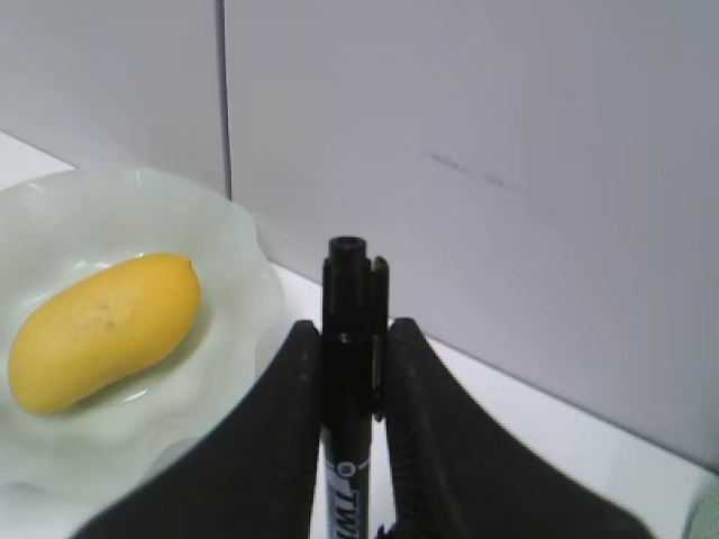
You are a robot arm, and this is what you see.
Work out how far pixel [329, 72] is from the camera's viewpoint. In m, please. Just the number.
0.26
Pixel [629, 224] further away than pixel [291, 416]? Write 1 for yes and 0 for no.
1
What's the distance between pixel [184, 210] and pixel [692, 381]? In m, please. Just the number.
0.32
